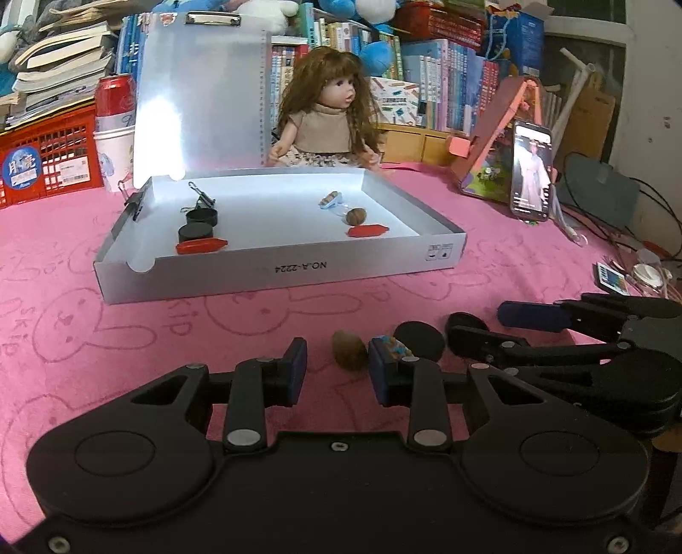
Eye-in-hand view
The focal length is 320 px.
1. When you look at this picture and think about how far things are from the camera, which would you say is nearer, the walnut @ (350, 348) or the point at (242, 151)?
walnut @ (350, 348)
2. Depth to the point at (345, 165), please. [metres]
0.536
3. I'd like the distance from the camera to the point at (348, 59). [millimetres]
432
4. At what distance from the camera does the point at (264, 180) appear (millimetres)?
404
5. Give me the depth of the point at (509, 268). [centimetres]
30.7
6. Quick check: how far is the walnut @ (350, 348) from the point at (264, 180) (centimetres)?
30.0
